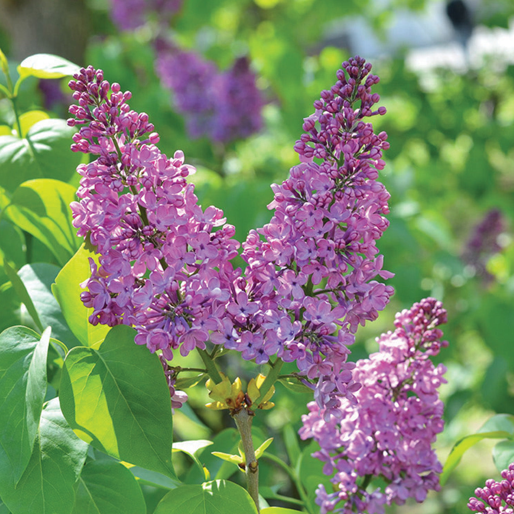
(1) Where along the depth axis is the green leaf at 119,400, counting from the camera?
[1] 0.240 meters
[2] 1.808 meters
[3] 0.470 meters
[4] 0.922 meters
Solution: 3
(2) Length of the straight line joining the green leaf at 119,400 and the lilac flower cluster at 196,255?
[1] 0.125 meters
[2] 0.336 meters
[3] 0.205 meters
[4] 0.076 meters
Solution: 4
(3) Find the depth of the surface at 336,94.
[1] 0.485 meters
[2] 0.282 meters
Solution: 1
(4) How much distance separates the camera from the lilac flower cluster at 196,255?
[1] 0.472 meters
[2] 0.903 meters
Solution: 1
